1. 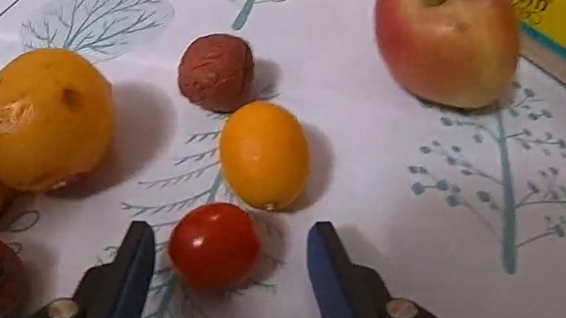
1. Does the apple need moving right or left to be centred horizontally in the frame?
left
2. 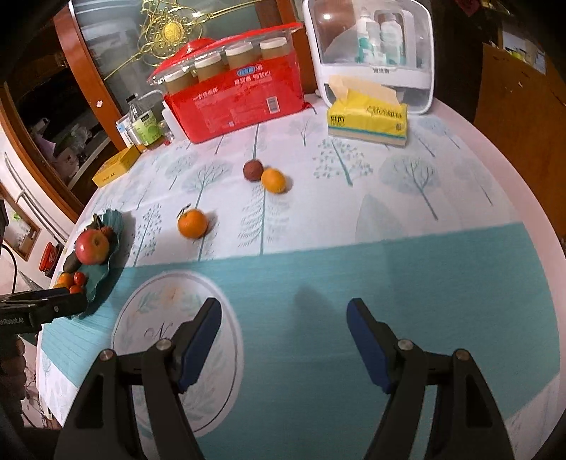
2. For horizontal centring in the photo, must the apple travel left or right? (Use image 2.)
right
